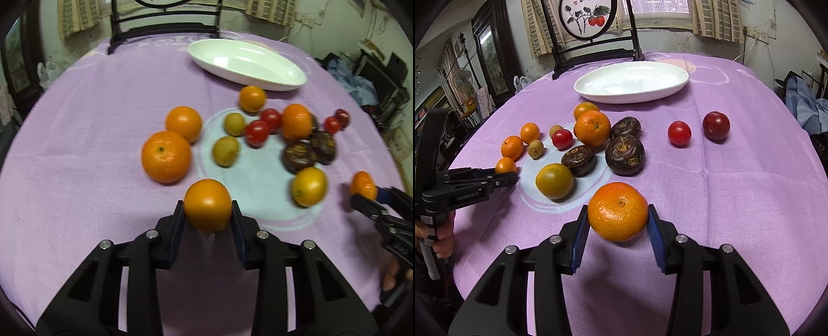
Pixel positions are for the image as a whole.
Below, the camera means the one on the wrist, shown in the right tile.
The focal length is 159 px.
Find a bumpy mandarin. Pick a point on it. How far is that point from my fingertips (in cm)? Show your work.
Where the fingertips would meet: pixel (620, 212), depth ≈ 12.9 cm
Bumpy mandarin: pixel (618, 211), depth ≈ 9.9 cm
Ahead = object depth − fingertip depth = 9.9 − 12.9 = -3.0 cm
Right of the fingertips ≈ -0.2 cm
Down from the fingertips ≈ -1.0 cm
Distance = √(ahead² + right² + down²) = √((-3.0)² + (-0.2)² + (-1.0)²) = 3.2 cm
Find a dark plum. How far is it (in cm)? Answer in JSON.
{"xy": [716, 125], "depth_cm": 16.7}
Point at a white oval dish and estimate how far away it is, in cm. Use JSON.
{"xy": [632, 81], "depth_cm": 34.4}
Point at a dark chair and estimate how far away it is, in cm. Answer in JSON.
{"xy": [595, 55], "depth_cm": 50.2}
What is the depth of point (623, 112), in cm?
25.7
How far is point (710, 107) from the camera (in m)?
0.232
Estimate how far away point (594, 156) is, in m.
0.184
